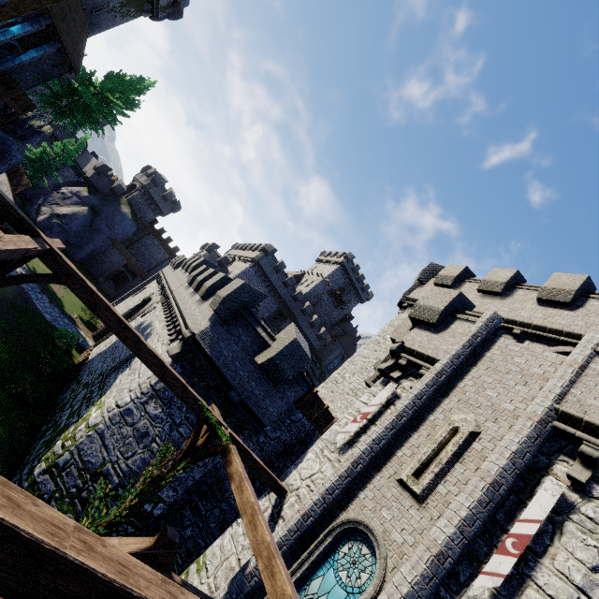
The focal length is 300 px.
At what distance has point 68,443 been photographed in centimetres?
1174

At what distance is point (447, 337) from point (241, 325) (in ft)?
27.0

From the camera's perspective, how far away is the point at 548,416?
7.29 m

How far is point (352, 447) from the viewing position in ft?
32.4

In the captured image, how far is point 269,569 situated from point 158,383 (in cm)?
954

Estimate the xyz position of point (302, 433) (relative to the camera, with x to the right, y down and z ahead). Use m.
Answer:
(0.16, 6.65, 14.83)

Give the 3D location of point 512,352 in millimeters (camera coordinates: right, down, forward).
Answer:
(6882, 1709, 9680)

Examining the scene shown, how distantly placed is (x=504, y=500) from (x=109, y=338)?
25983 millimetres

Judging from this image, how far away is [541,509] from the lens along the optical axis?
622 centimetres

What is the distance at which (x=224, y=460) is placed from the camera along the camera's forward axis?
716 cm

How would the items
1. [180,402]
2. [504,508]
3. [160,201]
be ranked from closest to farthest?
[504,508], [180,402], [160,201]

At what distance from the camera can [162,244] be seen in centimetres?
5406

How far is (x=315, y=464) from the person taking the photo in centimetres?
1006

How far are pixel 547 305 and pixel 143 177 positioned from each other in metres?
55.9

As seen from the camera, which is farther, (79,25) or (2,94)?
(79,25)

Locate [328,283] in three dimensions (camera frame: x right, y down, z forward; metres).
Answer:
(5.74, -3.29, 60.25)

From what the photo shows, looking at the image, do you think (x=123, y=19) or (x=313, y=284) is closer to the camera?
(x=123, y=19)

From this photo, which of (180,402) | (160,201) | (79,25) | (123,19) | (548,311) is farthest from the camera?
(160,201)

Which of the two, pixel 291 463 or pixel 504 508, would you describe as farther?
pixel 291 463

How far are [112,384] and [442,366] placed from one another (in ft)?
47.9

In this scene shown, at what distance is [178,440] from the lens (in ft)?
38.3

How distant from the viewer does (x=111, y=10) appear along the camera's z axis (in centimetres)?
2939

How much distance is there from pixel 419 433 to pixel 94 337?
29.8 meters
